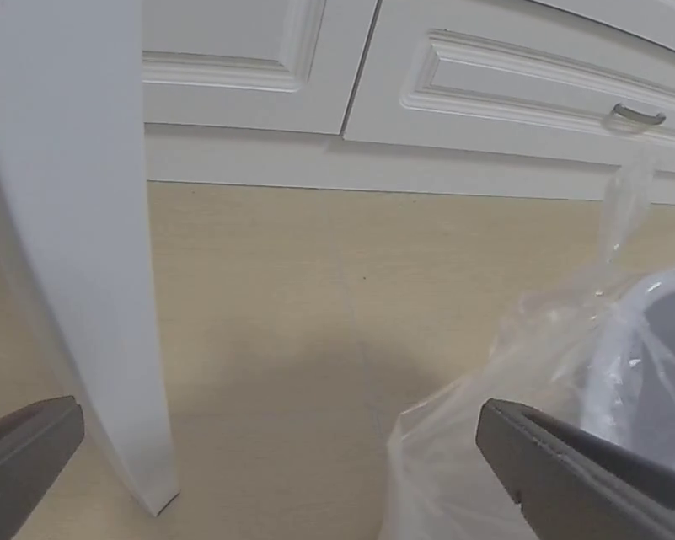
Is the distance from the camera to point (119, 487) smaller than the distance from the camera to point (233, 187)? Return a boolean. true
Point (249, 401) is how far from the camera? The depth is 33.4cm.
Depth estimate for point (460, 69), please. That's 39.9cm.
how much farther is point (381, 305) compared to point (182, 106) About 5.6cm further away.
what is distance between point (381, 305) and point (119, 487) Around 27.3cm, point to point.
Where along the depth axis is point (430, 312), counting from the camera? Maybe 43.6cm.
Report the point-to-point distance between point (460, 69) and point (430, 312). Estimated: 24.1cm.
If you measured straight from point (249, 401) to point (233, 187) with a ruler, what would you get? They're about 24.6cm apart.
